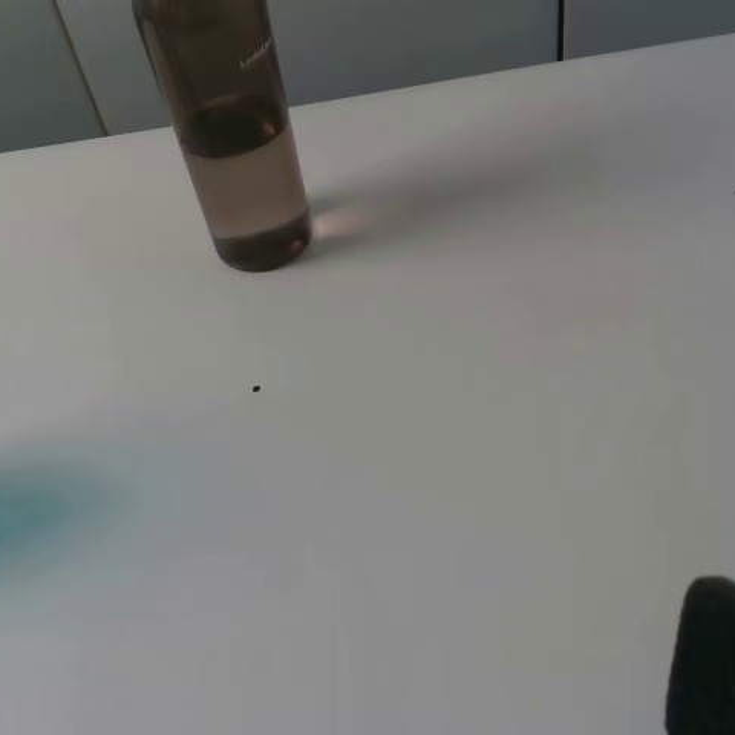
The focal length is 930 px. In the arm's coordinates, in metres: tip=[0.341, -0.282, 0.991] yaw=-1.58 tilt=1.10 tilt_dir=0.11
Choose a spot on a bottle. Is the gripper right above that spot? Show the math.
Bottle: pixel (209, 46)
Going straight down, the gripper lands: below the picture
Gap right in the picture ~ -0.060 m
Gap up in the picture ~ 0.369 m
Picture right, in the arm's axes = (cos(yaw), sin(yaw)) = (cos(-1.58), sin(-1.58)) = (-0.009, -1.000)
Picture up, in the arm's axes = (-sin(yaw), cos(yaw)) = (1.000, -0.009)
Move = gap right * picture right + gap up * picture up = -0.060 * (-0.009, -1.000) + 0.369 * (1.000, -0.009) = (0.370, 0.057) m
Goal = tip + move = (0.341, -0.282) + (0.370, 0.057) = (0.711, -0.225) m
Distance to move = sqrt(0.370**2 + 0.057**2) = 0.374 m
Lined up (within 0.02 m)? 0.374 >= 0.02, so no
